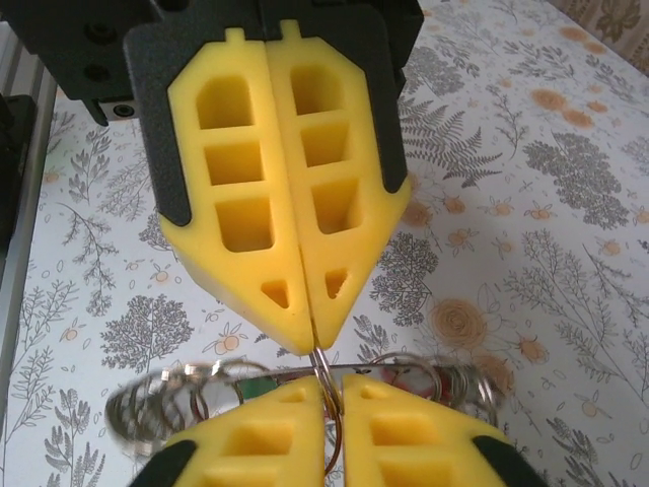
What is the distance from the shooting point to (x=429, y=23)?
22.12 inches

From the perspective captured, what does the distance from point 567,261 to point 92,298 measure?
1.247 ft

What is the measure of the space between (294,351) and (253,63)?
2.34 inches

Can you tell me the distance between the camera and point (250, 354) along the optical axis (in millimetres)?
275

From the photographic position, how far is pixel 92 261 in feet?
1.033

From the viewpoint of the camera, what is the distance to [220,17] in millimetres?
78

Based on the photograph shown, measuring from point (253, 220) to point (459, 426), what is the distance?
2.15 inches

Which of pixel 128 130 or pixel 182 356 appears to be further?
pixel 128 130

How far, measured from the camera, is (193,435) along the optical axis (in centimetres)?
6.5

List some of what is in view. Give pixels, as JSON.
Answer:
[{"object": "green tag", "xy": [248, 390]}, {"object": "keyring", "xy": [327, 377]}]

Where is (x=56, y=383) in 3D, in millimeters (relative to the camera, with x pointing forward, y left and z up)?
(260, 180, -93)

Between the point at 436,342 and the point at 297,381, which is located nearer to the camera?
the point at 297,381

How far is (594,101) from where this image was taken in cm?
46.2

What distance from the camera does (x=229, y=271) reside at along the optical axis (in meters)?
0.076

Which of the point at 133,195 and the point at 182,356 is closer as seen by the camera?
the point at 182,356

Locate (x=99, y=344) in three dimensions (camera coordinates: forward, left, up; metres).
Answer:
(0.276, 0.160, -0.071)

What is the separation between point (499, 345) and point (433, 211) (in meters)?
0.128

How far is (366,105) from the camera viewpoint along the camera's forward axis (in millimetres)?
83
